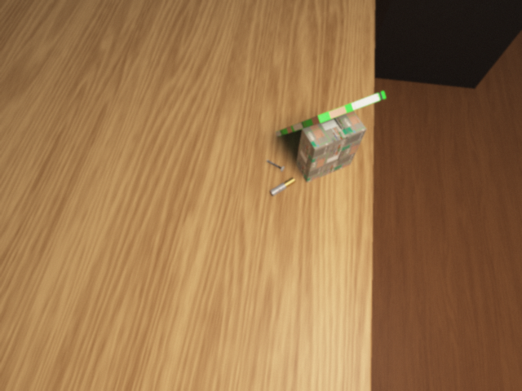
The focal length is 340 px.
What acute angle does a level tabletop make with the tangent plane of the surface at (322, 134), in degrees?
approximately 0 deg
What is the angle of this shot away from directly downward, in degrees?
approximately 25 deg
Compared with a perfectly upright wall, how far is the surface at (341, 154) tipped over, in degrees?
approximately 0 deg
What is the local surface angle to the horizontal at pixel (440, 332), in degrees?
approximately 0 deg
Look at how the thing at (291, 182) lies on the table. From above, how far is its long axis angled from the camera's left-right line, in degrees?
approximately 34 deg
